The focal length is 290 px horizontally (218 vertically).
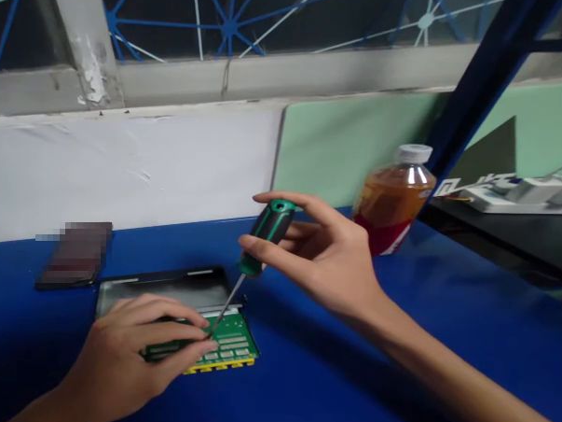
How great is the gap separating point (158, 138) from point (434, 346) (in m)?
0.377

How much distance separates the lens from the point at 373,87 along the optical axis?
573 millimetres

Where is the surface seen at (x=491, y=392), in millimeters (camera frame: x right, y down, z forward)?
(117, 143, 222)

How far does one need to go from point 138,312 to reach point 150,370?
50 mm

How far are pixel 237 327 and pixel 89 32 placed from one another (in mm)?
475

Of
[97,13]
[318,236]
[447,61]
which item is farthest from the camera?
[447,61]

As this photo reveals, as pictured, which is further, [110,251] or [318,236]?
[110,251]

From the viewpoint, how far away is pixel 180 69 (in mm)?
408

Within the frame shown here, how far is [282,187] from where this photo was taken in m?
0.493

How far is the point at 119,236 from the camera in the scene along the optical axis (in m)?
0.414

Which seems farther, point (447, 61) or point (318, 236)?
point (447, 61)

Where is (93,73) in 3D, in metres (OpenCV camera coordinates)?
(-0.240, -0.242, 0.325)

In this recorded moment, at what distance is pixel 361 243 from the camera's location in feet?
0.757

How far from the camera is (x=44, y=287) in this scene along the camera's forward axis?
0.280m

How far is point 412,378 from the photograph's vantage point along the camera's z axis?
230mm

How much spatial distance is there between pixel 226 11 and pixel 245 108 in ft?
0.592

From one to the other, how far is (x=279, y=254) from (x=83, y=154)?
0.314 meters

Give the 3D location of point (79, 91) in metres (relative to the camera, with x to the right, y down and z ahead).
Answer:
(-0.269, -0.219, 0.332)

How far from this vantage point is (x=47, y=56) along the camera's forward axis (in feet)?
0.973

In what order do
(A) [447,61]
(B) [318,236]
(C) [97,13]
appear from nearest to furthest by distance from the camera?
(B) [318,236], (C) [97,13], (A) [447,61]

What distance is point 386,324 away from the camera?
0.222 metres

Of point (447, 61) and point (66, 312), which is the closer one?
point (66, 312)

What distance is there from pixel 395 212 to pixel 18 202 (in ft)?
1.633
